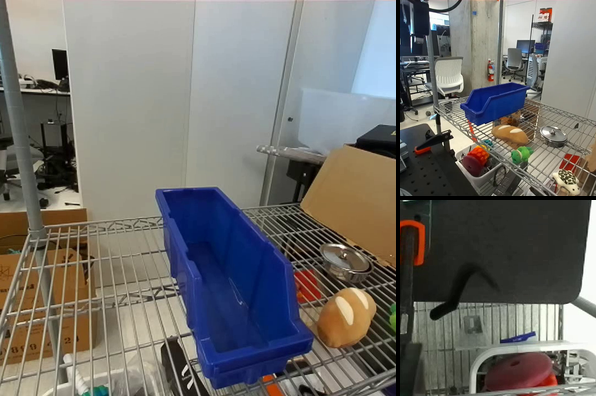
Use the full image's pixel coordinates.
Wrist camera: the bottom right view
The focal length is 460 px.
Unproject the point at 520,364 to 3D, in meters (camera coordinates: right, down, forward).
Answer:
(0.049, 0.153, 1.049)

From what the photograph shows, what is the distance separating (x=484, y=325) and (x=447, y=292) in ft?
2.516

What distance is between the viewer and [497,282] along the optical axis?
1.380 feet

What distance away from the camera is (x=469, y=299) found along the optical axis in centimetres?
42.5

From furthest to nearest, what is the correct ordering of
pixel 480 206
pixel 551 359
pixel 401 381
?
pixel 551 359
pixel 480 206
pixel 401 381

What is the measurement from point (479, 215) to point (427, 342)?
79.3 cm

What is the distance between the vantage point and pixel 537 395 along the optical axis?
0.556 m

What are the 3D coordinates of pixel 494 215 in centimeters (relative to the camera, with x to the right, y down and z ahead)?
(-0.4, -7.2, 40.2)

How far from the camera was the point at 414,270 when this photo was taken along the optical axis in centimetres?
40.7

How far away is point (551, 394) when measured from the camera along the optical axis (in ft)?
1.831

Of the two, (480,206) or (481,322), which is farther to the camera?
(481,322)

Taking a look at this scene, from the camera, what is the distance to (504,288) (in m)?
0.423

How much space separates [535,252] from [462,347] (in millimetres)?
765

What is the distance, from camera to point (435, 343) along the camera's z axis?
1.160 m

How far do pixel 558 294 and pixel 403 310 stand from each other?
0.153m

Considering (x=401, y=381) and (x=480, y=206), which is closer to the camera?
(x=401, y=381)

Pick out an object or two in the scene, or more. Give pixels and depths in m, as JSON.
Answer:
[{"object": "bench", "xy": [520, 231], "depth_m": 0.410}]

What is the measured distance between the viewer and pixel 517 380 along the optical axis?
1.004 m
